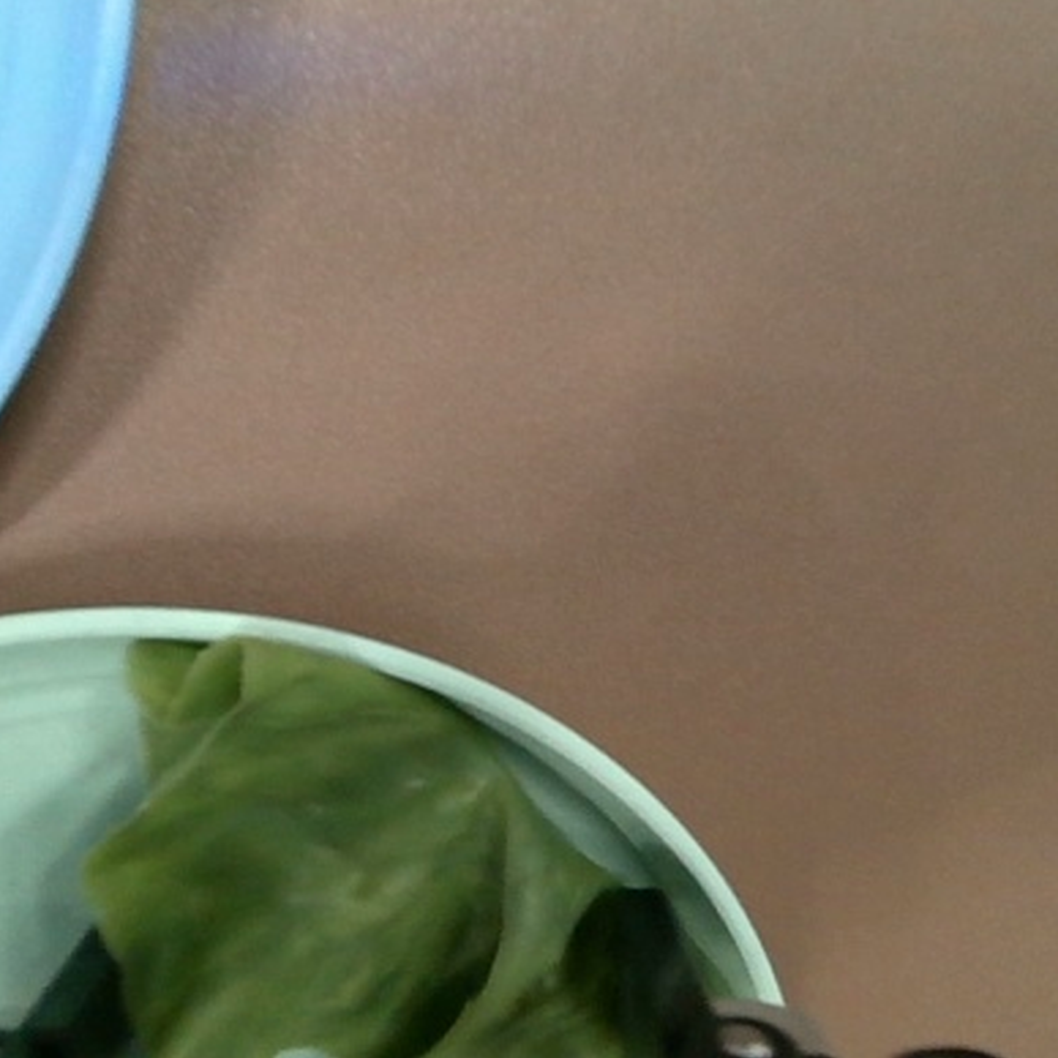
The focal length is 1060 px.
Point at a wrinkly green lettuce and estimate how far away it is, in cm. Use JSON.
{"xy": [336, 879], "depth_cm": 13.0}
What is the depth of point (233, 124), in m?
0.14
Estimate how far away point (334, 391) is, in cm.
14.5
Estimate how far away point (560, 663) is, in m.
0.16
